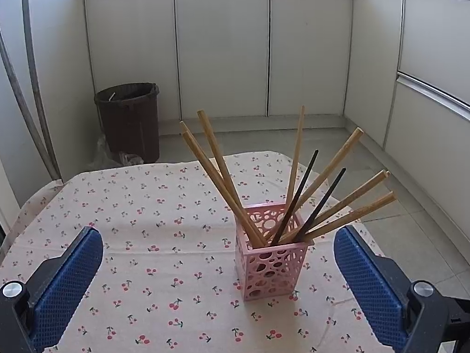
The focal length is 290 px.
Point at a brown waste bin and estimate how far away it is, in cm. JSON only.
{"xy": [128, 107], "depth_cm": 97.3}
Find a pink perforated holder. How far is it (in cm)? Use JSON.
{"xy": [267, 271], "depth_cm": 29.8}
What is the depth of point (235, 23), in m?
1.124
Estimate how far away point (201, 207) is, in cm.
48.2
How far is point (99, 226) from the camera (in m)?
0.441
